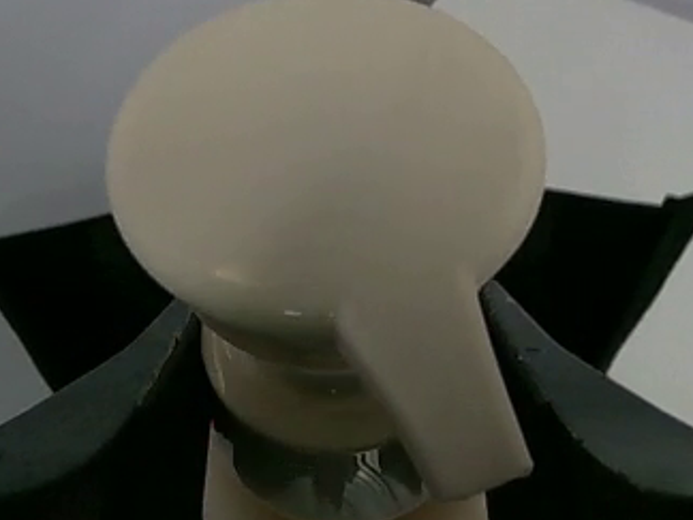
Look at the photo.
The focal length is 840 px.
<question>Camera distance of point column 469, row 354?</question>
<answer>Around 8.6 centimetres</answer>
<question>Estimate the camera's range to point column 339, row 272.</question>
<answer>Around 8.6 centimetres</answer>
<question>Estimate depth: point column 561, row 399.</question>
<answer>Around 9.3 centimetres</answer>
